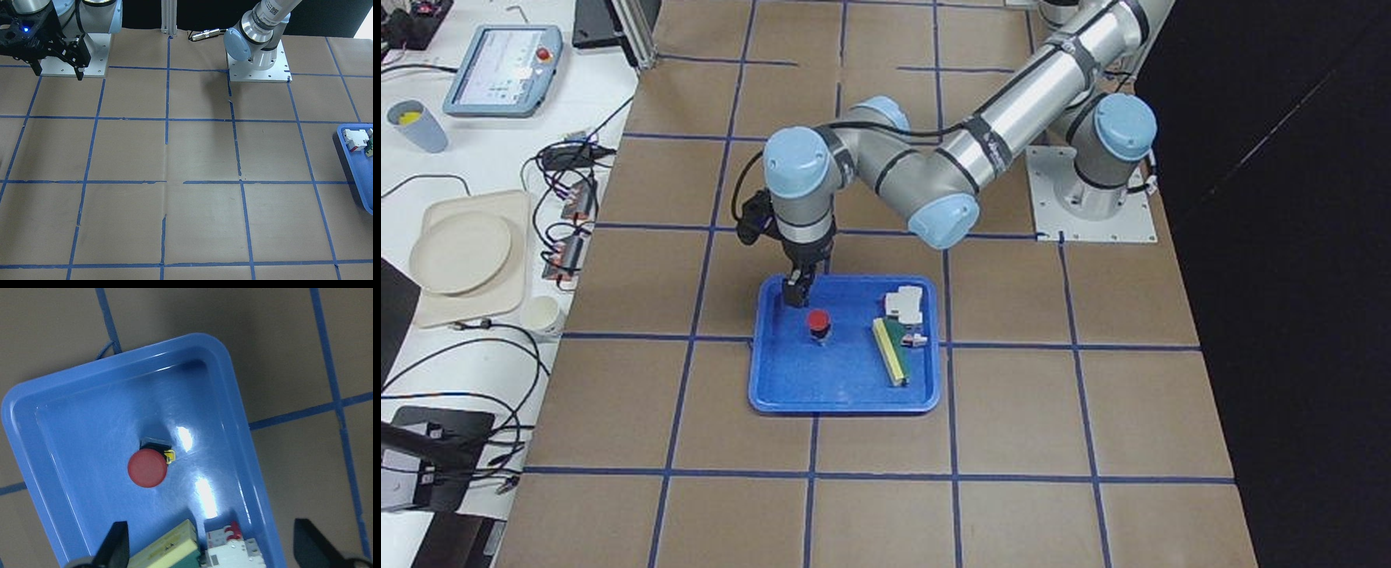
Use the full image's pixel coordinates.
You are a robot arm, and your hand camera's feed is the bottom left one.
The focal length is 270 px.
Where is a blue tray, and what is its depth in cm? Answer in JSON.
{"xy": [88, 422], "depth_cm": 32.1}
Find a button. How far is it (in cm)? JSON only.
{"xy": [150, 465], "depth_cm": 25.3}
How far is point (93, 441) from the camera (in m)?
0.325
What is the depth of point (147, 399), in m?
0.316
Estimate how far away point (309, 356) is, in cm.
31.6
